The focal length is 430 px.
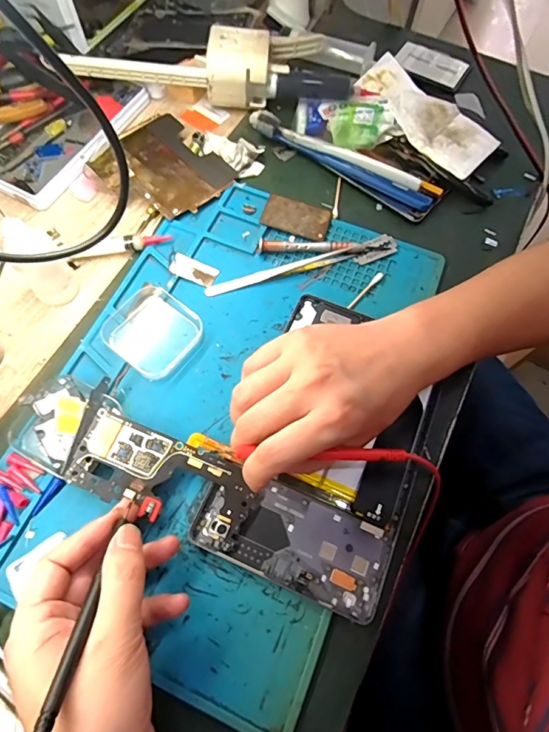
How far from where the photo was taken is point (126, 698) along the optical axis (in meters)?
0.20

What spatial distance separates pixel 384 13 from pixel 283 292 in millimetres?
410

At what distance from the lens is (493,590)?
38.4cm

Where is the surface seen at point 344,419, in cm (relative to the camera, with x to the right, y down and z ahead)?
(3.9, 3.0, 24.2)

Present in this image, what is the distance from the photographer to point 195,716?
25.8 cm

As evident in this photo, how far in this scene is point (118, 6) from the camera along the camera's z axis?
1.695ft

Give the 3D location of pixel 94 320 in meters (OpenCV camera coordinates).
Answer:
(-0.149, -0.038, 0.359)

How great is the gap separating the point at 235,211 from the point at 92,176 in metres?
0.14

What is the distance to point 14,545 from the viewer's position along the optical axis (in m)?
0.28

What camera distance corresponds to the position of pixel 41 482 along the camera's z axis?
30.3 centimetres

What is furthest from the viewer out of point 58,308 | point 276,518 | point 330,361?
point 58,308

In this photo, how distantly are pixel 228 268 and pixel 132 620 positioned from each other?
27.0 centimetres

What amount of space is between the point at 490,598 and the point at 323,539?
0.658 ft

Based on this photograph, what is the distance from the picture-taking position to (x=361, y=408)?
248mm

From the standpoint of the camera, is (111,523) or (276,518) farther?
(276,518)

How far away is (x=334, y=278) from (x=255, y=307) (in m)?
0.08

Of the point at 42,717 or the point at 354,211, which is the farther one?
the point at 354,211

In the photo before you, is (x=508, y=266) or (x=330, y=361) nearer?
(x=330, y=361)

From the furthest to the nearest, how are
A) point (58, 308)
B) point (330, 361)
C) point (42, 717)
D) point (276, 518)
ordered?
point (58, 308)
point (276, 518)
point (330, 361)
point (42, 717)

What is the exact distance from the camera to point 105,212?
41.0cm

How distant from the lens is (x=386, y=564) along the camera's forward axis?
0.928 feet

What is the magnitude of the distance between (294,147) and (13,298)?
0.30m

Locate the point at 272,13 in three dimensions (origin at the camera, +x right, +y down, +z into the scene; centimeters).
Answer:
(-0.2, -40.4, 49.7)
